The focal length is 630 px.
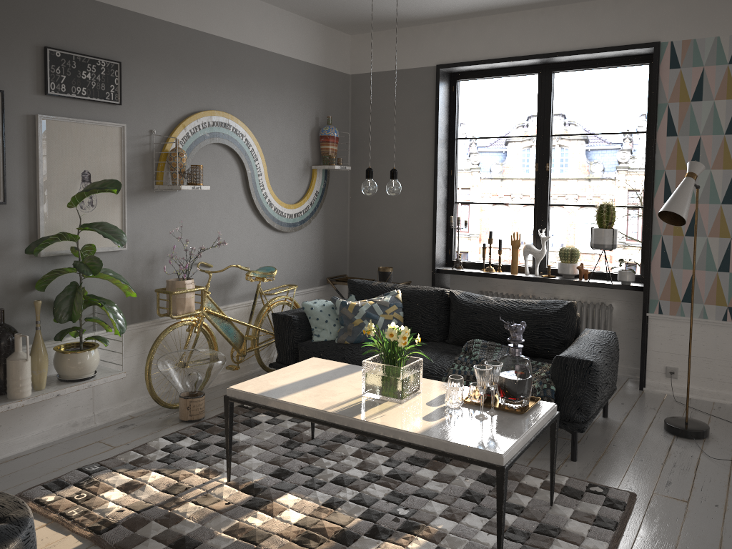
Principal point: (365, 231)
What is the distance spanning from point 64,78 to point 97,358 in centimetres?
163

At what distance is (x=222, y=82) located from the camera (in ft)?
15.6

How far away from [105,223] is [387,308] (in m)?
1.99

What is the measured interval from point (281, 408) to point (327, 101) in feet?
11.7

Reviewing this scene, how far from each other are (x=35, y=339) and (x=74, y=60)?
1621 millimetres

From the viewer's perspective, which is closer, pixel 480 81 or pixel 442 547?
pixel 442 547

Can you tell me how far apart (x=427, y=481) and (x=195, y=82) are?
3089mm

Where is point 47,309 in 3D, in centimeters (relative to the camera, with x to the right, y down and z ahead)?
(-185, 45, 367)

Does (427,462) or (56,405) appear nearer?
(427,462)

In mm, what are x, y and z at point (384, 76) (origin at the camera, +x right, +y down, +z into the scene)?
(172, -1465, 5973)

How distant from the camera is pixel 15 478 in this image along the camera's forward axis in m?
3.24

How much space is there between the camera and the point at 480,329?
4317mm

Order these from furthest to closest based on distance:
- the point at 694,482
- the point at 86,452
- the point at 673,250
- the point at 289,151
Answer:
the point at 289,151 → the point at 673,250 → the point at 86,452 → the point at 694,482

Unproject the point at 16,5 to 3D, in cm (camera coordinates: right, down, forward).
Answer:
(-190, -123, 344)

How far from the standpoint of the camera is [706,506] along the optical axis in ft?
10.0

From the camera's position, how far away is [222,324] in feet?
15.1

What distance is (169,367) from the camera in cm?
389

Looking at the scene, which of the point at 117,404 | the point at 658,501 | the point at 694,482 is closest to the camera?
the point at 658,501

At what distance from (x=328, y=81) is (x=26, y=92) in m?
2.89

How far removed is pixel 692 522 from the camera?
290 centimetres

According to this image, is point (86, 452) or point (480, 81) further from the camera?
point (480, 81)

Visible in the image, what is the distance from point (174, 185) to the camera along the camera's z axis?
4152 millimetres

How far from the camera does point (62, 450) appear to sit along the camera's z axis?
3.58m
